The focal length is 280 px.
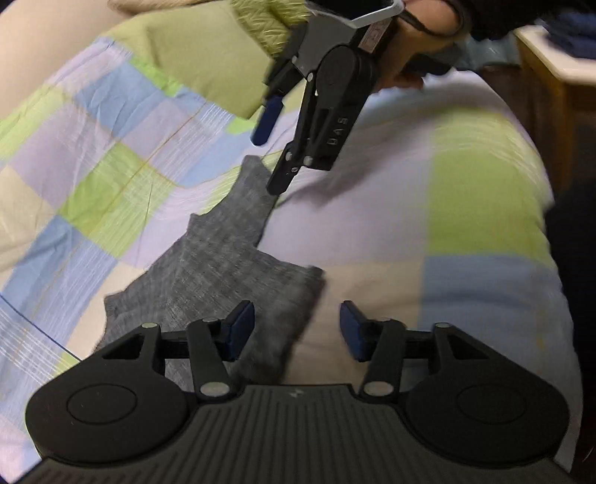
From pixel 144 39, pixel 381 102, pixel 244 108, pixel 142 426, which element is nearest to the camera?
pixel 142 426

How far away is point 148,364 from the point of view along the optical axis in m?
0.066

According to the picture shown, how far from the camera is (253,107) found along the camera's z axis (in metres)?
0.663

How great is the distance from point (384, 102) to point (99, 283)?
47.4 centimetres

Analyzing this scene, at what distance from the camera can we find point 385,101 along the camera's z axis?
28.1cm

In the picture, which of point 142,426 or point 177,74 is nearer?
point 142,426

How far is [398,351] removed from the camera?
0.247ft

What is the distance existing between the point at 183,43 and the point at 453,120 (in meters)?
0.631

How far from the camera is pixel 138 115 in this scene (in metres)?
0.420

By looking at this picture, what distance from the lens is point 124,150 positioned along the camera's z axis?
40.5 cm

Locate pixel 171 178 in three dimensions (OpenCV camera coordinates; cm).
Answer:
(-23.1, -11.9, 45.8)

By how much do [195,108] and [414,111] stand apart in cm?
44.4

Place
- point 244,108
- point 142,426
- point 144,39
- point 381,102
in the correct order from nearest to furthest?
1. point 142,426
2. point 381,102
3. point 144,39
4. point 244,108

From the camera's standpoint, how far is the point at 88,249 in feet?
1.153

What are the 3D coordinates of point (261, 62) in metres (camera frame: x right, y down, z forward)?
(-0.109, -0.531, 0.685)

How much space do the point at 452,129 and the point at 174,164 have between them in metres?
0.452

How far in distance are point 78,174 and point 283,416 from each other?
492 mm

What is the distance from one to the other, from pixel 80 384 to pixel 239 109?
68.4 centimetres

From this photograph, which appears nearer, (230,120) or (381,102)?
(381,102)

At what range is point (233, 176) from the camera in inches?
14.46

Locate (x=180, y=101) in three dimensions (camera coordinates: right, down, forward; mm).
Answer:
(-241, -291, 477)

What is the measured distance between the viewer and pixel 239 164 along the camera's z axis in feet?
1.270

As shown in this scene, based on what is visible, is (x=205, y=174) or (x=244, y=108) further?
(x=244, y=108)
